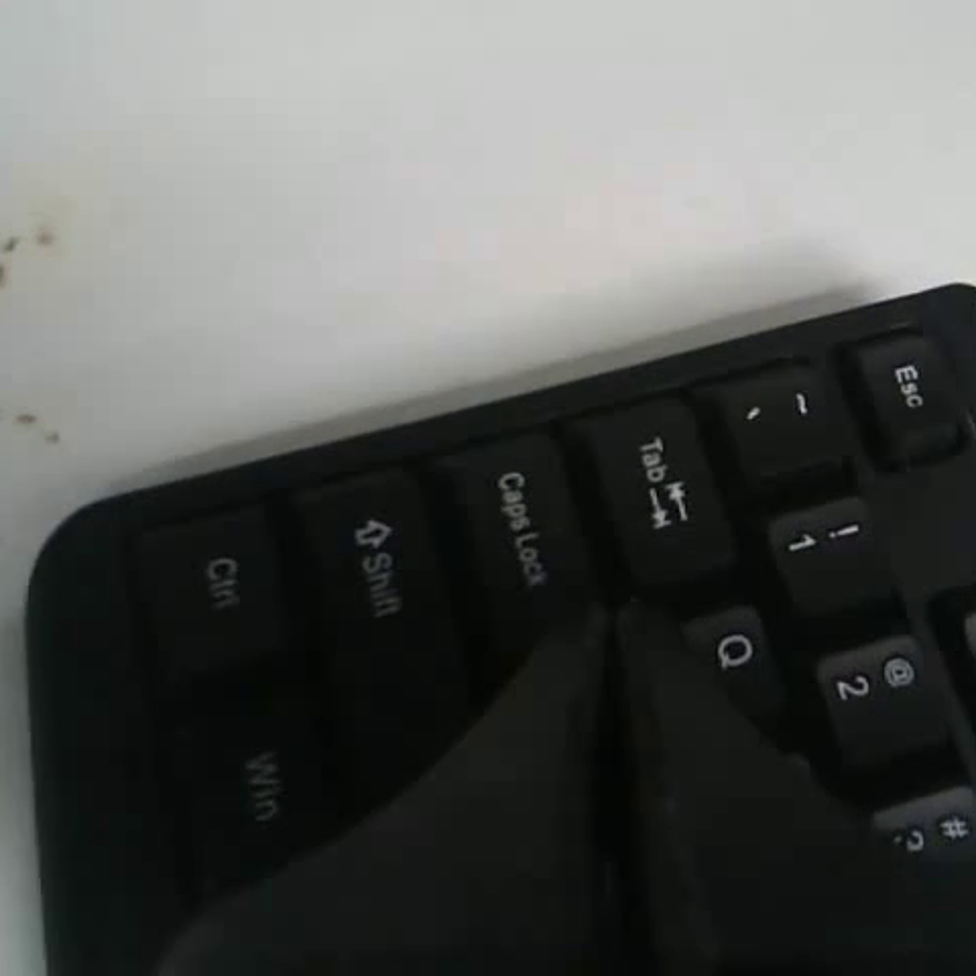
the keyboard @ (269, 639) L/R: Left
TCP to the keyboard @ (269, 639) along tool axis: 0.8 centimetres
